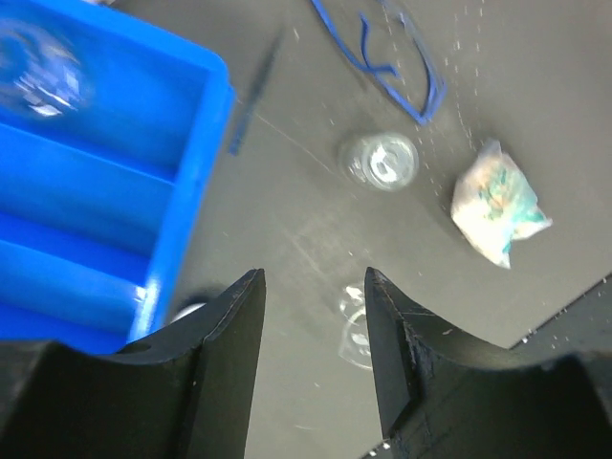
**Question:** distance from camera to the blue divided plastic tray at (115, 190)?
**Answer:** 32.4cm

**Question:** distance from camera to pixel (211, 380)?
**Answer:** 7.7cm

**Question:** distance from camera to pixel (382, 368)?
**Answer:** 10.8cm

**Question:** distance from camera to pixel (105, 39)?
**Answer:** 26.6cm

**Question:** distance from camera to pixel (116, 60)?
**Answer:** 30.0cm

